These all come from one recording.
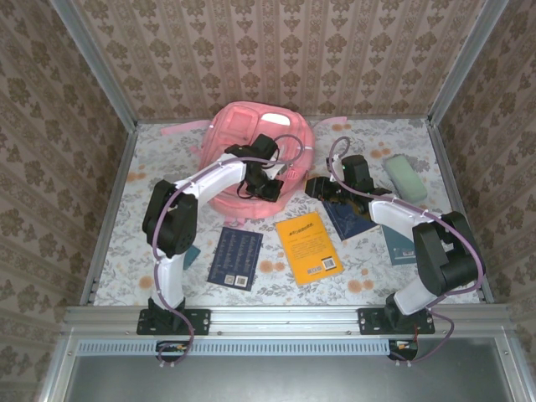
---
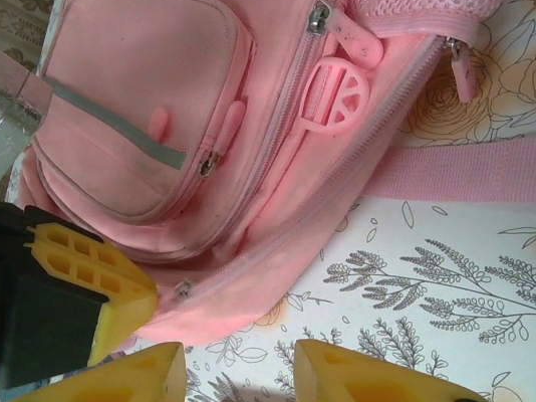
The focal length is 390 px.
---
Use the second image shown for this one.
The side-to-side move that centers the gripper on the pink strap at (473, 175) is 0.10 meters to the right.
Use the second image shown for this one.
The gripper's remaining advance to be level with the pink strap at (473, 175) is 0.09 meters.
